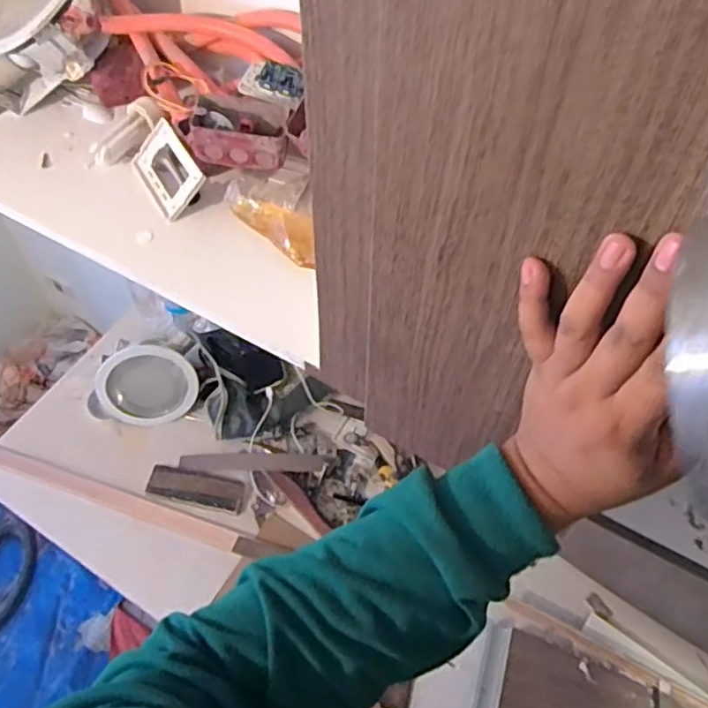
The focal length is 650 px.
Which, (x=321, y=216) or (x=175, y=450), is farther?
(x=175, y=450)

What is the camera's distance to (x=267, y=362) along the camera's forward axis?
118.8cm

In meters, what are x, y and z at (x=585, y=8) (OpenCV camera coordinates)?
(0.087, -0.130, 0.243)

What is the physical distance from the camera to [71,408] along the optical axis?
4.173 feet

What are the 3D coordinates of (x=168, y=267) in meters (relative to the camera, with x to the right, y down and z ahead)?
(-0.206, -0.096, 0.709)

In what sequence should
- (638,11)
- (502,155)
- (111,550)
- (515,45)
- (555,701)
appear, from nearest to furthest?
(638,11), (515,45), (502,155), (555,701), (111,550)

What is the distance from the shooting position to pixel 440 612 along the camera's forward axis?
0.39m

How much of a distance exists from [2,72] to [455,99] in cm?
74.9

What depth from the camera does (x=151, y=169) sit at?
2.466 feet

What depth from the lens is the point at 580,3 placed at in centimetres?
24.3

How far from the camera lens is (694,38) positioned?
9.17 inches

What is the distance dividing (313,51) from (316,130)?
0.167ft

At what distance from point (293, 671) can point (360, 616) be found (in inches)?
1.83

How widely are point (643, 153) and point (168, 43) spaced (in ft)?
2.29

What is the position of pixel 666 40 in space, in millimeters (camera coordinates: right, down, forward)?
(113, -114, 237)

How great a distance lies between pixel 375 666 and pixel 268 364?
0.84m

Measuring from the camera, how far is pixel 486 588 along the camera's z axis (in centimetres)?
39.0

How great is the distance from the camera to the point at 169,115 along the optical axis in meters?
0.76

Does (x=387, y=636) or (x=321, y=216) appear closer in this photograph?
(x=387, y=636)

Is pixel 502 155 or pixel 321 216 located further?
pixel 321 216

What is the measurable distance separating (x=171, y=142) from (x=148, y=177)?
4.9 cm

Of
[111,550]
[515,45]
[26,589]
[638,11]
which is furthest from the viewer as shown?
[26,589]

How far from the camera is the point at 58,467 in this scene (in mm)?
1194
